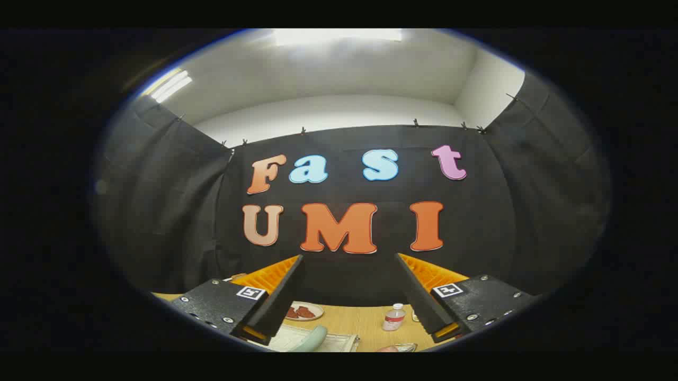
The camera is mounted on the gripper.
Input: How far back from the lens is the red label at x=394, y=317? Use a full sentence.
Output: The camera is separated from the red label at x=394, y=317 by 0.41 metres.
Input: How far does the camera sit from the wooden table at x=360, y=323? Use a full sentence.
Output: From the lens, the wooden table at x=360, y=323 is about 0.53 metres away.
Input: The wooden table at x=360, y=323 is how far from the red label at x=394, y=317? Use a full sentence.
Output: From the red label at x=394, y=317 to the wooden table at x=360, y=323 it is 0.21 metres.
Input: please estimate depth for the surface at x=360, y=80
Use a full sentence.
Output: Along the camera's viewing axis, the surface at x=360, y=80 is 1.29 metres out.
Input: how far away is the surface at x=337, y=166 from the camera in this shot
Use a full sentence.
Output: The estimated depth of the surface at x=337, y=166 from the camera is 0.81 metres.
